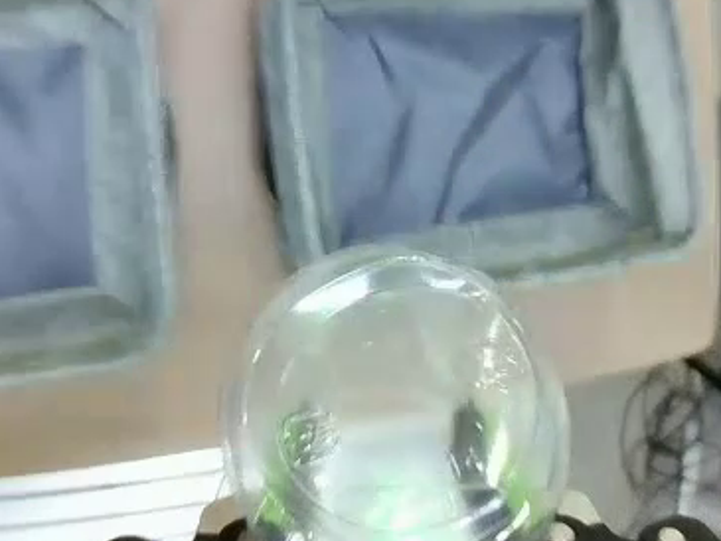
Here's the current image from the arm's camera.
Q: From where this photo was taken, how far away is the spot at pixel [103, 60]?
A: 16.1 inches.
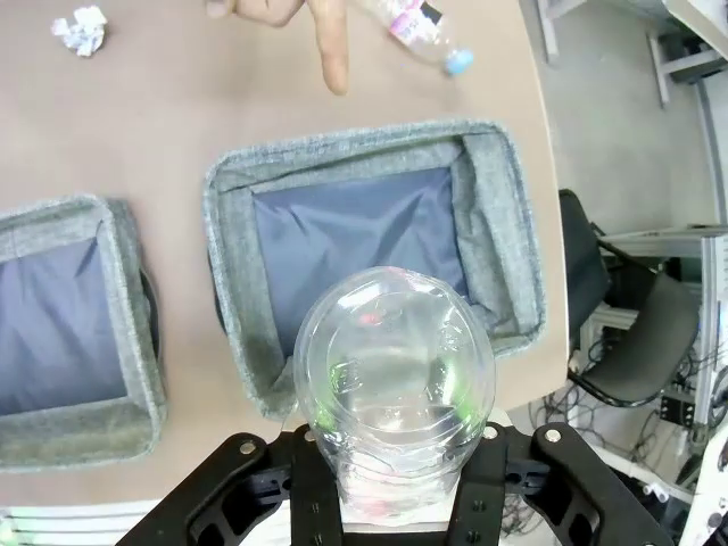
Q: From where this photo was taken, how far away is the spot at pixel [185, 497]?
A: 3.2 inches.
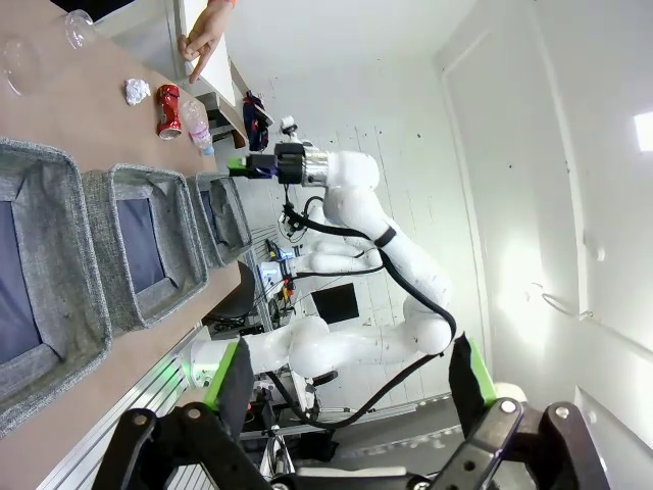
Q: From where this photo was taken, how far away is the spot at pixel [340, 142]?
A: 136.7 inches.
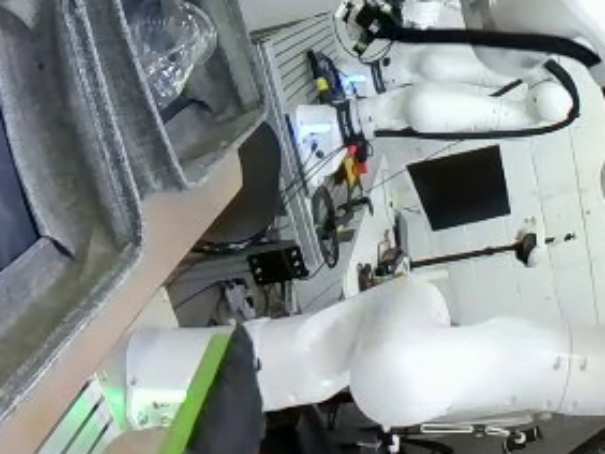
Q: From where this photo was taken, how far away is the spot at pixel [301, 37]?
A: 88.7 inches.
